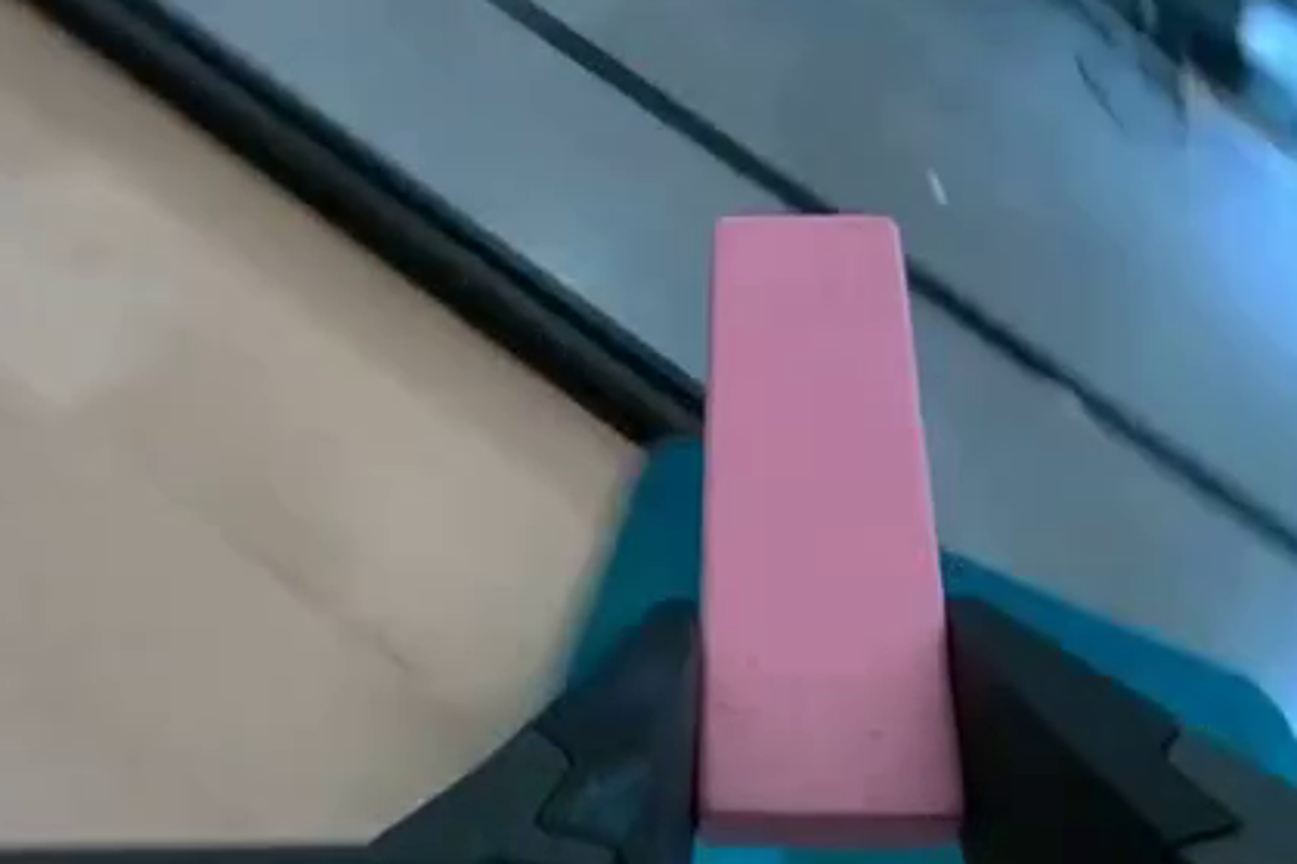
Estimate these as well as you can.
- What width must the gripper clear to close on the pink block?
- 2.4 centimeters
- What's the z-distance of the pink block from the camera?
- 9.3 centimeters
